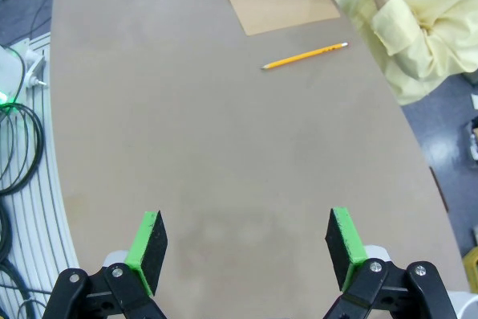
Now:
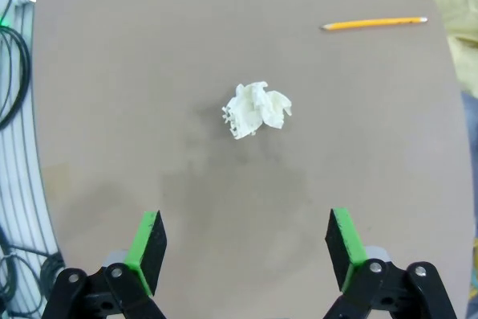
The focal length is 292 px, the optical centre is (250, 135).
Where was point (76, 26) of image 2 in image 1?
[85, 92]
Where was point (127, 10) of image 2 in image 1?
[122, 77]
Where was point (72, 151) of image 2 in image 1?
[88, 181]
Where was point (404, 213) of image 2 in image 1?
[364, 194]
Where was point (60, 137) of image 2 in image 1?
[78, 171]
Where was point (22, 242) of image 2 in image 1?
[41, 287]
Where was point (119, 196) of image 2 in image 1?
[127, 210]
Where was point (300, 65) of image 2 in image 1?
[250, 97]
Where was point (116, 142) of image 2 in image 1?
[122, 170]
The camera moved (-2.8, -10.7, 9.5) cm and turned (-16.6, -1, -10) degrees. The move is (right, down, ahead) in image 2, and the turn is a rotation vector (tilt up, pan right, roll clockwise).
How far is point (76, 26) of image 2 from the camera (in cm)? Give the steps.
In image 1: (85, 92)
Lens distortion: too large to triangulate
Estimated depth: about 30.4 cm
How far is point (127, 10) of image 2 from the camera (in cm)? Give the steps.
In image 1: (122, 77)
Lens distortion: too large to triangulate
Estimated depth: about 31.2 cm
